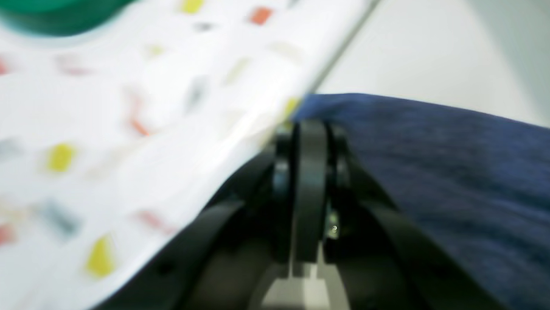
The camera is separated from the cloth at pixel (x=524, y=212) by 5.2 in.
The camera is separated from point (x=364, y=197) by 3.3 in.
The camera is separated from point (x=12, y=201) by 5.4 in.
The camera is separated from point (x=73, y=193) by 5.4 in.
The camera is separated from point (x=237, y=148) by 5.4 in.
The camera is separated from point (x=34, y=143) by 5.6 in.
